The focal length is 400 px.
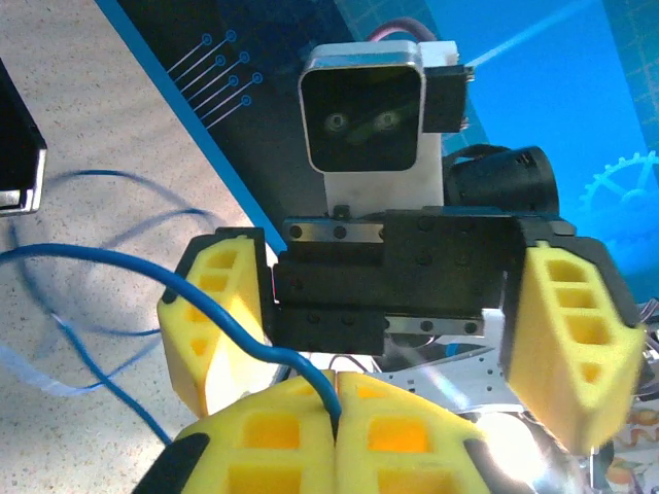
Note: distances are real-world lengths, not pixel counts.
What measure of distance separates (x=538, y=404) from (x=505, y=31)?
587 millimetres

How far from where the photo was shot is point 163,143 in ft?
1.97

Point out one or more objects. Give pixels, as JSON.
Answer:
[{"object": "blue cable", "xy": [103, 257]}]

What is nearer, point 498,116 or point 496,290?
point 496,290

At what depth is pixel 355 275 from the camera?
173mm

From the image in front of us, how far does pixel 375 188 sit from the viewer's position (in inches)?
6.67

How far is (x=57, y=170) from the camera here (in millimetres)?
435

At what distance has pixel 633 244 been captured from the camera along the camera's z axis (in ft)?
2.18

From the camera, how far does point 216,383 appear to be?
0.377 feet

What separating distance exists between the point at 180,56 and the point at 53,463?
1.984 feet

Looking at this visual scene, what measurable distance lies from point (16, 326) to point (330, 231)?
333mm

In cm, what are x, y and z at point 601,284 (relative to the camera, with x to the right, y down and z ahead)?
(8.4, 1.2, 12.2)

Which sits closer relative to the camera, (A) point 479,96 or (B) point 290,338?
(B) point 290,338

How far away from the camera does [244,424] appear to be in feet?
0.23

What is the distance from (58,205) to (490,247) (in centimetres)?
44.1

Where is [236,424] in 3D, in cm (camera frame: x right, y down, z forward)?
(-1.6, 3.0, 6.7)

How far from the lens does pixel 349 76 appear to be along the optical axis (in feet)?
0.44

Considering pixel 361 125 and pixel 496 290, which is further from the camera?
pixel 496 290
